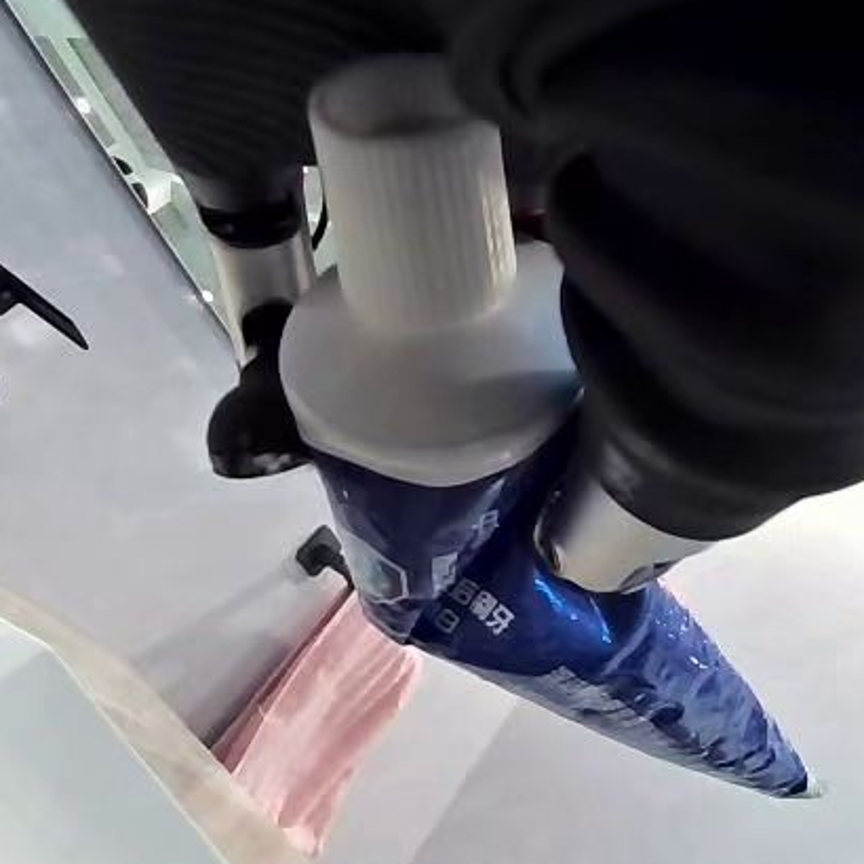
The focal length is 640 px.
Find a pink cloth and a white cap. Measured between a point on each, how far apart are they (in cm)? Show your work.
Pink cloth: at (293, 749), depth ~ 81.0 cm
White cap: at (411, 165), depth ~ 7.0 cm
Difference in the image plane ~ 47.6 cm
Depth difference = 81.0 - 7.0 = 74.0 cm
Distance = sqrt(difference in the image plane**2 + depth difference**2) = sqrt(47.6**2 + 74.0**2) = 88.0 cm
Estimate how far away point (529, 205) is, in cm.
8.2
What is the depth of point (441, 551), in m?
0.096
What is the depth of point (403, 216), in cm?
7.5
